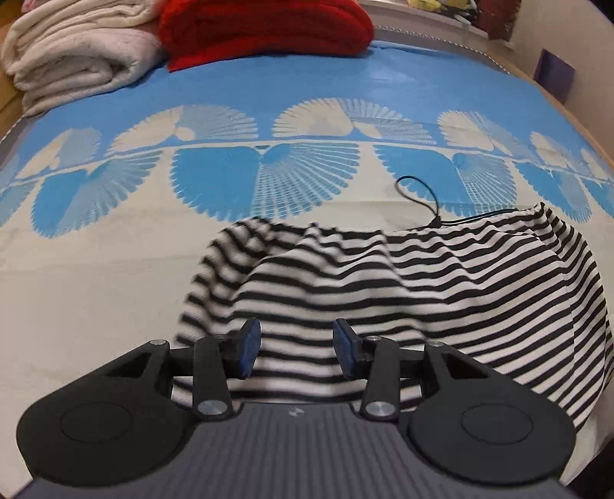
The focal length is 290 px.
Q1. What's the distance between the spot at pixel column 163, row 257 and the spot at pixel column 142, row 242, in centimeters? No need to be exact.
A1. Best guess: 4 centimeters.

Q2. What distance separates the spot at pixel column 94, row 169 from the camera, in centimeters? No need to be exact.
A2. Maybe 36 centimeters.

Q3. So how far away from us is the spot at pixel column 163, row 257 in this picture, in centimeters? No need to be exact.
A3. Around 28 centimeters.

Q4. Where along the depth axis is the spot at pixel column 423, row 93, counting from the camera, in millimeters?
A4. That's 525 millimeters.

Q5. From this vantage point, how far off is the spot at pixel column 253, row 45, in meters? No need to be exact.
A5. I'd say 0.58 meters.

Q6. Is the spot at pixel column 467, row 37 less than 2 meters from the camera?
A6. Yes.

